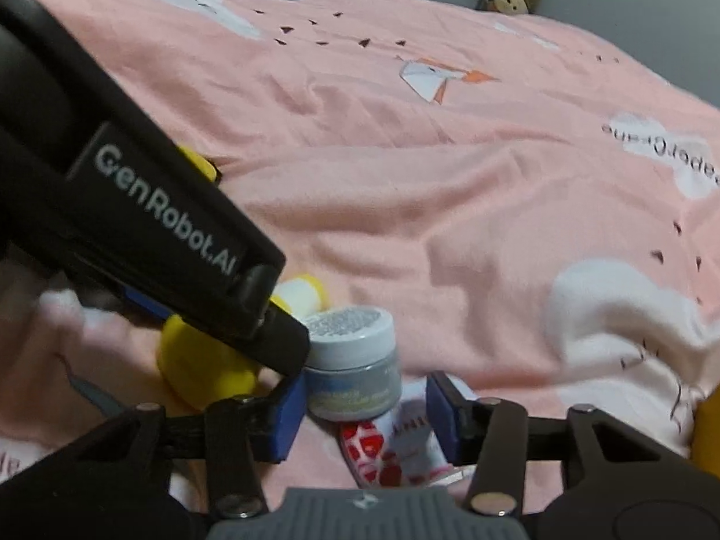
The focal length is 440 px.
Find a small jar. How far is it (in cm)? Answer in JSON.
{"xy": [353, 368], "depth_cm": 13.5}
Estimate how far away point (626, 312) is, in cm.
19.3
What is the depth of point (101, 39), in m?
0.199
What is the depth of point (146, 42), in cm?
21.6
